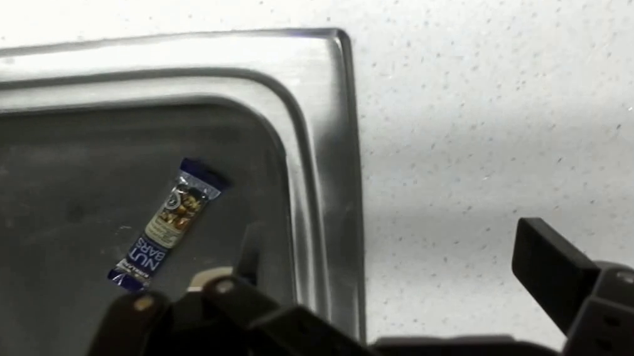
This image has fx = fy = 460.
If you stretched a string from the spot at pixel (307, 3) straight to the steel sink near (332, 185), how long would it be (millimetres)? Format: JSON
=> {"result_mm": 118}
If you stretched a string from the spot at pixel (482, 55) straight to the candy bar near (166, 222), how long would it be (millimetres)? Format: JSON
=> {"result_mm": 322}
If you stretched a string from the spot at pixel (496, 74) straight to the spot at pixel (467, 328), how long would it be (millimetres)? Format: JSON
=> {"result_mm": 187}
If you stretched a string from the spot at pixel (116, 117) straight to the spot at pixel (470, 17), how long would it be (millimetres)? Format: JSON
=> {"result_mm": 324}
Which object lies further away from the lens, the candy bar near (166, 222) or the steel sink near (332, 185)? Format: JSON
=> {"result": "candy bar"}
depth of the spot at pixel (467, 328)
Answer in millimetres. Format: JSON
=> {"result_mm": 348}
